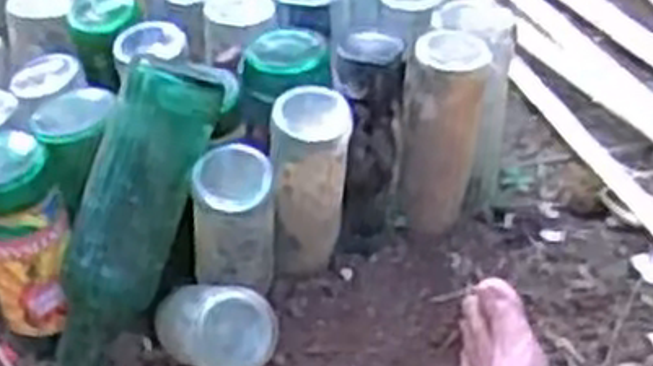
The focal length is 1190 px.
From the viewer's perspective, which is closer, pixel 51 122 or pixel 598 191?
pixel 51 122

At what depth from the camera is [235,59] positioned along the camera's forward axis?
937mm

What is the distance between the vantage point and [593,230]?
1.058m

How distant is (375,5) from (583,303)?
12.11 inches

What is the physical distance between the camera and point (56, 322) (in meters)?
0.898

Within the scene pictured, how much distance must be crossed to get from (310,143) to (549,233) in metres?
0.284

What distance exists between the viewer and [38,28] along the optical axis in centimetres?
103.0

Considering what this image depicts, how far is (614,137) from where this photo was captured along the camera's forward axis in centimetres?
113.6

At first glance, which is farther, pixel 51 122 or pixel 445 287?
pixel 445 287

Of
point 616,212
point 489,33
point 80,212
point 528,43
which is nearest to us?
point 80,212

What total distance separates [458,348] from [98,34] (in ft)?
1.284

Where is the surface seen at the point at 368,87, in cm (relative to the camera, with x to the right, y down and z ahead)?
(3.3, -7.5, 92.7)

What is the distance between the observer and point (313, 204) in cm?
91.4

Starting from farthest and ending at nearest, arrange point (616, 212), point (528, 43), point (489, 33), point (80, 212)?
point (528, 43) → point (616, 212) → point (489, 33) → point (80, 212)

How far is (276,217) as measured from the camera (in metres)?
0.924

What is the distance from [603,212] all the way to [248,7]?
0.366m

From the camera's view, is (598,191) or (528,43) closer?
(598,191)

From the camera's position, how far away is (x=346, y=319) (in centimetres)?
95.2

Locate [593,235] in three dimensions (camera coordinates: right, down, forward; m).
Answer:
(0.236, 0.046, 1.055)

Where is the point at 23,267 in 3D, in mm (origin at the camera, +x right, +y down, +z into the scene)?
(-221, 62, 860)

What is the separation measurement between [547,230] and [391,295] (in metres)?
0.177

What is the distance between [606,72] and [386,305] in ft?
1.364

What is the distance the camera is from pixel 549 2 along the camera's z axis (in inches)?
52.19
